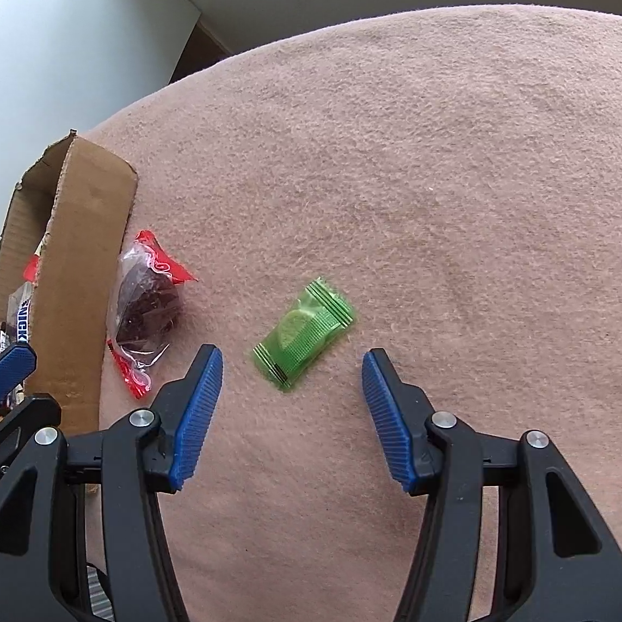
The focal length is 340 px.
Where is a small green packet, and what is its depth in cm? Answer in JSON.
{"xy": [303, 333], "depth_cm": 13.5}
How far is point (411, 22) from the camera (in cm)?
14.5
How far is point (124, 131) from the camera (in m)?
0.263
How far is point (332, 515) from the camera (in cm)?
11.1
